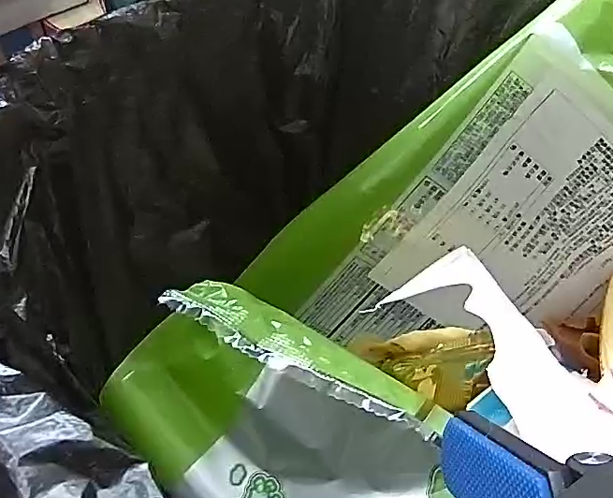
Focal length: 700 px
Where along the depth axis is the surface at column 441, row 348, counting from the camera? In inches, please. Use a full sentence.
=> In this image, the depth of the surface at column 441, row 348 is roughly 8.6 in.
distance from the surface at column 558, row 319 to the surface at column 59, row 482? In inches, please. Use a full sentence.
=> From the surface at column 558, row 319 to the surface at column 59, row 482 it is 8.3 in.
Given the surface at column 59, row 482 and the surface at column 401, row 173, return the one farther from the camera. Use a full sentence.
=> As for the surface at column 59, row 482 and the surface at column 401, row 173, the farther away is the surface at column 401, row 173.
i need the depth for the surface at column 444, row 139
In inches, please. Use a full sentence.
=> Relative to the camera, the surface at column 444, row 139 sits at a depth of 8.9 in.
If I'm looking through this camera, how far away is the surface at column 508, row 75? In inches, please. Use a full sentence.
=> The surface at column 508, row 75 sits 8.4 in from the camera.
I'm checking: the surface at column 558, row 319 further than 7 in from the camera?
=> Yes
